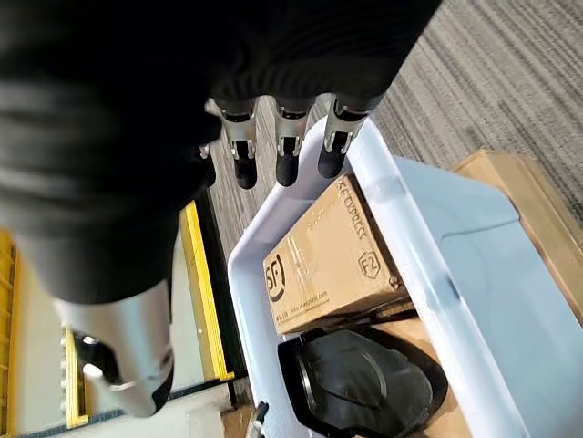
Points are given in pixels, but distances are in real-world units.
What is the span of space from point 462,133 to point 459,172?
18.9 centimetres

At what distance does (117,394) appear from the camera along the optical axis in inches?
2.92

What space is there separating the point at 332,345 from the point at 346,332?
35 mm

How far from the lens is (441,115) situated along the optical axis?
545 millimetres

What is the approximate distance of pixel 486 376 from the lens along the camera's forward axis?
156mm

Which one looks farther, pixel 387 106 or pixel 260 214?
pixel 387 106

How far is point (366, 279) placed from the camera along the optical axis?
0.877 feet

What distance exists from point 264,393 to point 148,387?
1.489ft

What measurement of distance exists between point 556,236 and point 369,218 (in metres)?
0.26

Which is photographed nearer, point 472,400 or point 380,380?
point 472,400

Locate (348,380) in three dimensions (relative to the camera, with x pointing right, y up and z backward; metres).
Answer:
(0.088, -0.182, -0.360)

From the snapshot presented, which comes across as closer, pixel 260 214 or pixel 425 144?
pixel 260 214

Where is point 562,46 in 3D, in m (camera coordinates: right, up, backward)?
(0.400, 0.263, -0.393)

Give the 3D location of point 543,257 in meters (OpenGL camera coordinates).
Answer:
(0.294, -0.026, -0.318)

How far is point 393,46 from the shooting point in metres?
0.07

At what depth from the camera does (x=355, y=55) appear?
0.216 ft

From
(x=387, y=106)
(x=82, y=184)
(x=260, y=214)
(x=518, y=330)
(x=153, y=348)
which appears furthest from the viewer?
(x=387, y=106)

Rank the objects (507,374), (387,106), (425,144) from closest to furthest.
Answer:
(507,374)
(425,144)
(387,106)

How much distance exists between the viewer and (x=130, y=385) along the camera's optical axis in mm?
73

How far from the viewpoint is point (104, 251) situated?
0.183ft

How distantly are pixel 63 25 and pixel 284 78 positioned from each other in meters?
0.04

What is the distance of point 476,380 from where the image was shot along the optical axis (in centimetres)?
15.5

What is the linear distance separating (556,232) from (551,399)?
22.6cm
